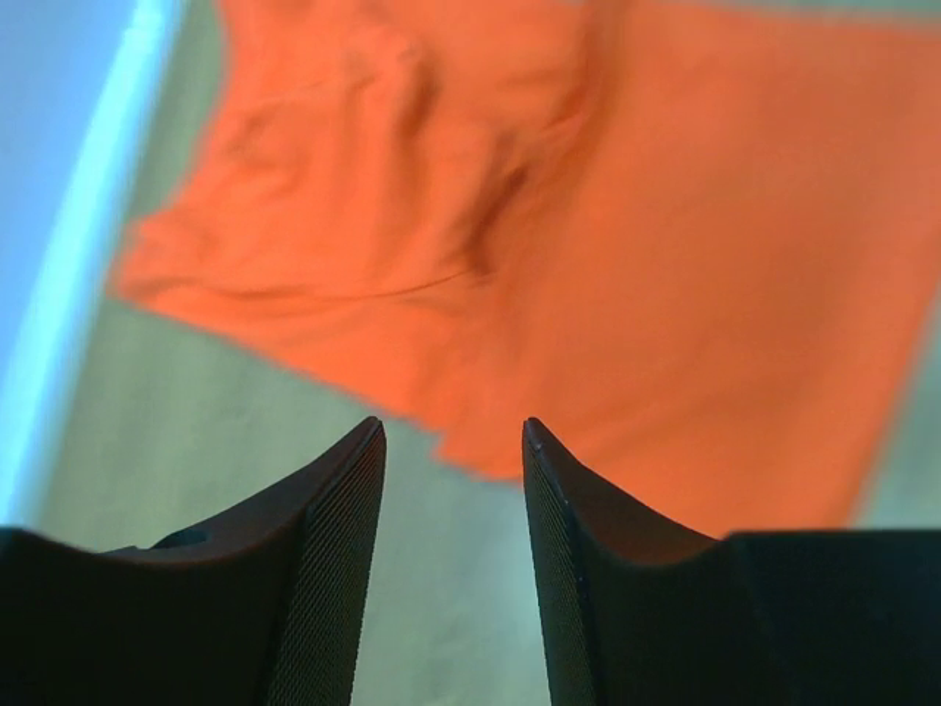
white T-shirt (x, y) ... white T-shirt not visible
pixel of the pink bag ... not in this picture
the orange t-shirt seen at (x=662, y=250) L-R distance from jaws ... right by 10 cm
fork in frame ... N
